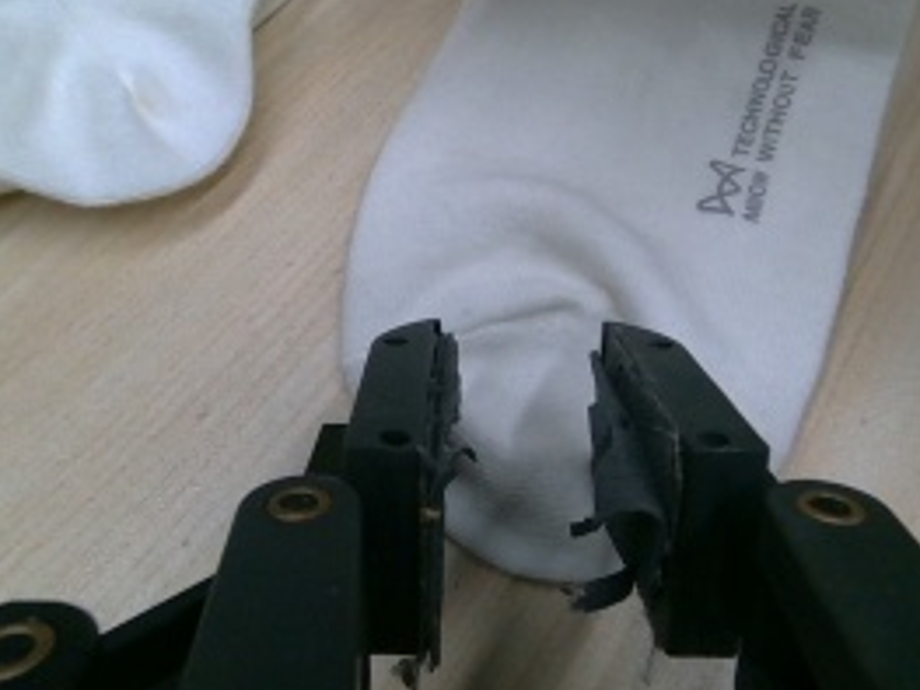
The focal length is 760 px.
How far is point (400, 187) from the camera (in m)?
0.12
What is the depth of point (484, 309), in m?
0.11
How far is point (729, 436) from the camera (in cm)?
7.3
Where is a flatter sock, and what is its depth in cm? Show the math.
Location: (620, 176)
Edges: (382, 161), (841, 283)
Apparent size = sqrt((841 - 382)^2 + (283 - 161)^2) = 475 px
True size: about 7.8 cm
Distance from the camera = focal length * true size / apparent size = 760 * 7.8 / 475 = 12.5 cm
